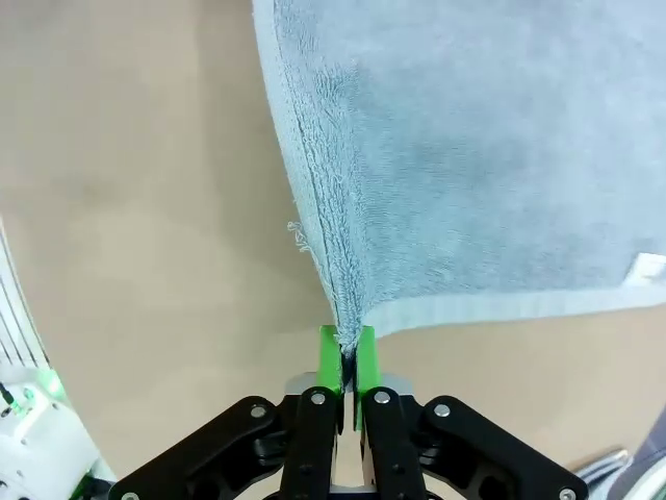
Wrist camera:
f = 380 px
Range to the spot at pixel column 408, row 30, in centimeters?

Approximately 14.1 cm.

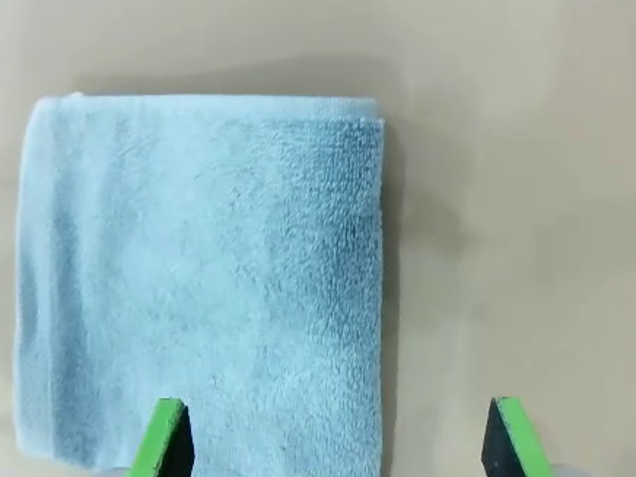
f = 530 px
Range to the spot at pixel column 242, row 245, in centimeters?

Approximately 19.9 cm.

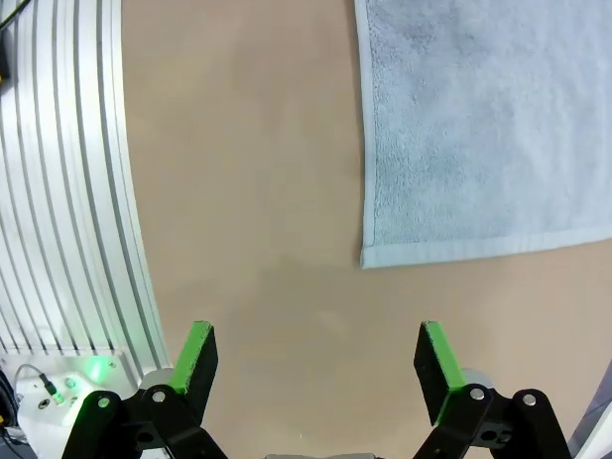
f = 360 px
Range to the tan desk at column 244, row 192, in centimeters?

Approximately 23.9 cm.

